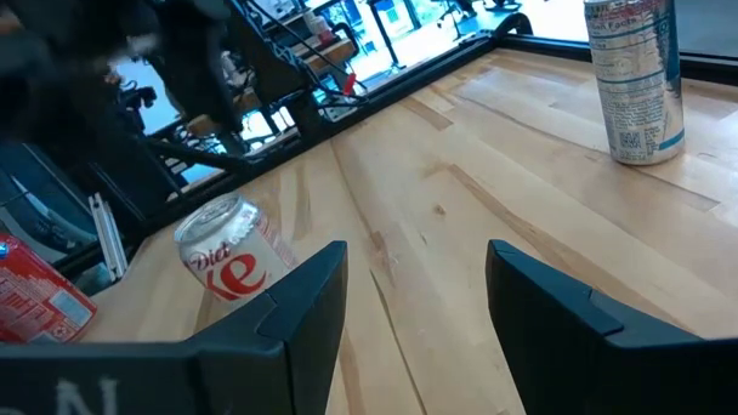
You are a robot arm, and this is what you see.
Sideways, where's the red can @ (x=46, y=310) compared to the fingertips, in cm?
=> My estimate is 32.9 cm left.
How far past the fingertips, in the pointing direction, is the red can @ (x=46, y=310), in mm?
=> Close to 206 mm.
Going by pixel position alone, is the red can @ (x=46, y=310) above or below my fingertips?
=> The red can @ (x=46, y=310) appears below the fingertips in the picture.
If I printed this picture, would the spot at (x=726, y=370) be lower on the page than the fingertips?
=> Yes.
